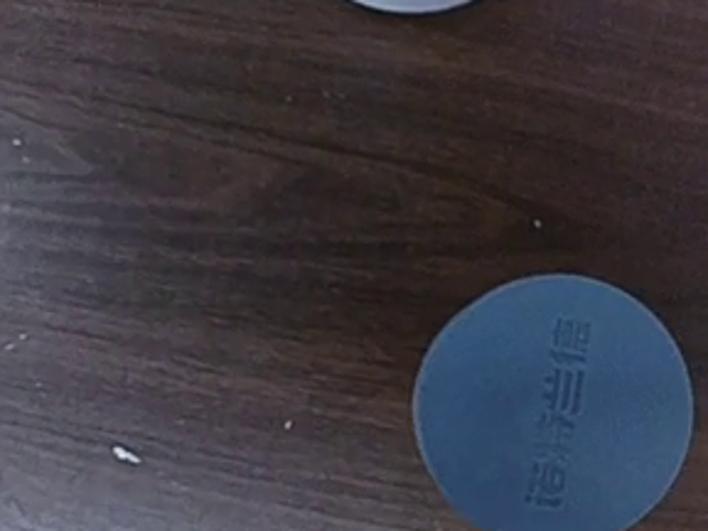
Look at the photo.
What's the z-distance of point 350,342 from the camera?
Approx. 25.8 centimeters.
What's the z-distance of point 195,8 from the camera?
Approx. 27.6 centimeters.
What's the z-distance of point 242,6 from the camera?
Approx. 27.5 centimeters.
